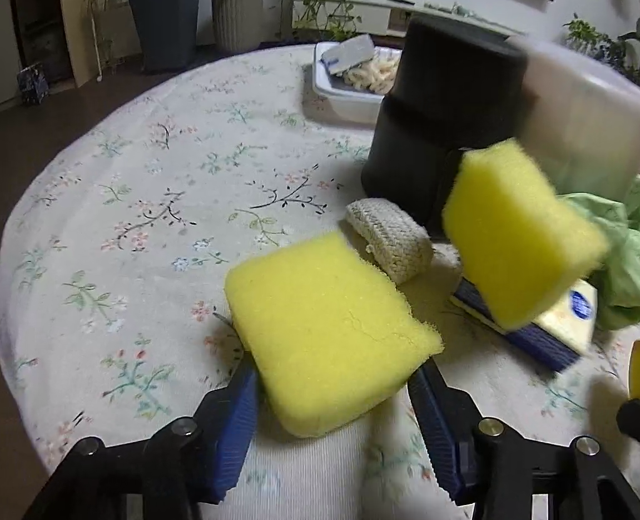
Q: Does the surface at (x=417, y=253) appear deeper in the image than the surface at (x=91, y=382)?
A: Yes.
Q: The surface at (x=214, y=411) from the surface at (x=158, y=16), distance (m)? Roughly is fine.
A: The distance separating the surface at (x=214, y=411) and the surface at (x=158, y=16) is roughly 1.99 m.
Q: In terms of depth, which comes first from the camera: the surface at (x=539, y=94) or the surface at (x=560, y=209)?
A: Between the surface at (x=560, y=209) and the surface at (x=539, y=94), the nearer to the camera turns out to be the surface at (x=560, y=209).
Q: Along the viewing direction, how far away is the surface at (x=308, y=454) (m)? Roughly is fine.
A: The camera is separated from the surface at (x=308, y=454) by 0.11 m.
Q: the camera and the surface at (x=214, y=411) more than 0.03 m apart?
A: Yes.
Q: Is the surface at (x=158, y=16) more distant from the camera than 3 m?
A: No.
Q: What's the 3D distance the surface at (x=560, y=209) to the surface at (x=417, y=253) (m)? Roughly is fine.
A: The straight-line distance between the surface at (x=560, y=209) and the surface at (x=417, y=253) is 0.08 m.
